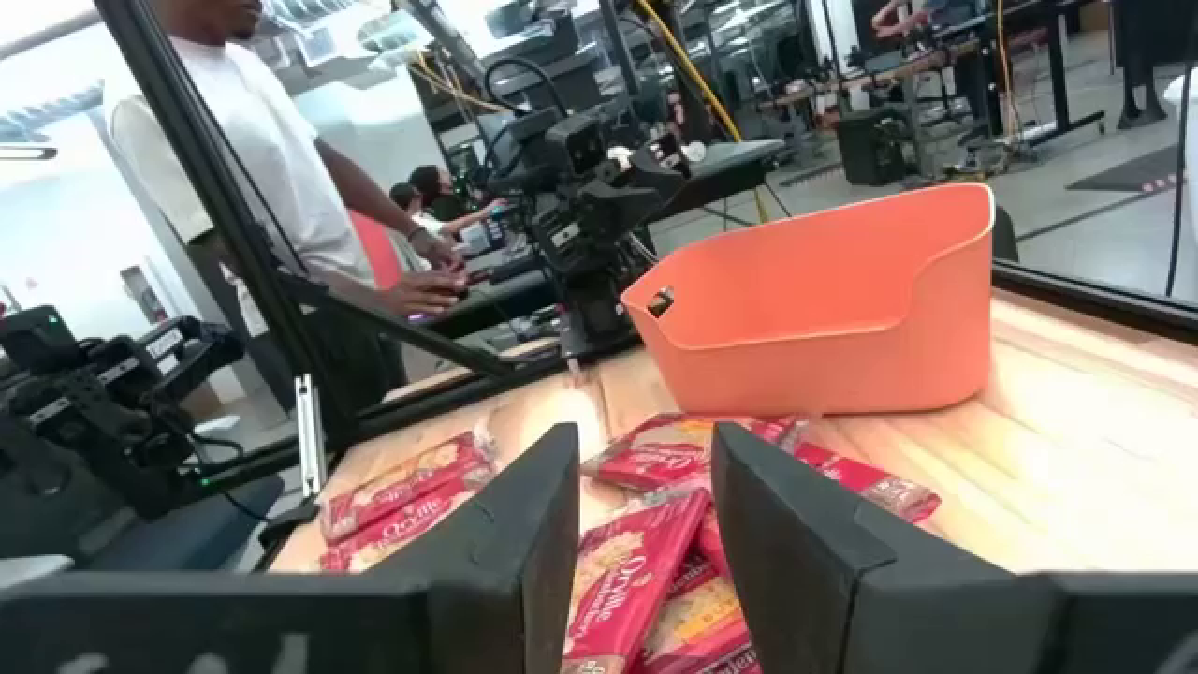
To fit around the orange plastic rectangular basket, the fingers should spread 259 millimetres.
